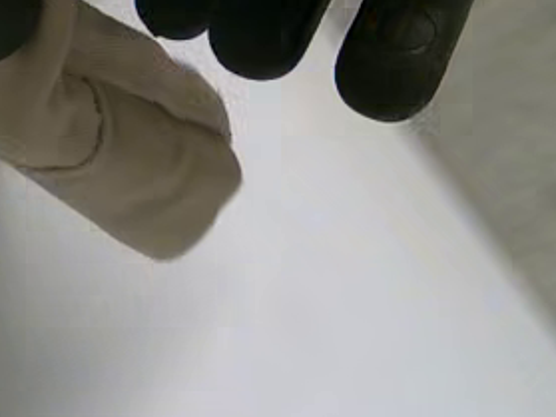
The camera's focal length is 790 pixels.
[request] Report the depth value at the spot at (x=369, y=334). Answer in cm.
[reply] 40 cm.
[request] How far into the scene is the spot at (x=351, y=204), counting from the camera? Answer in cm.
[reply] I'd say 49 cm.
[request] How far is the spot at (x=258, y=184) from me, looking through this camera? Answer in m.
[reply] Roughly 0.41 m.
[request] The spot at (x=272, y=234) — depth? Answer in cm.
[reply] Its depth is about 39 cm.
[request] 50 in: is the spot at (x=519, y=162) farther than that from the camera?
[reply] No.
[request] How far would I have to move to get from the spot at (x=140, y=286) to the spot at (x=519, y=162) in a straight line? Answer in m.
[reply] I'd say 0.43 m.
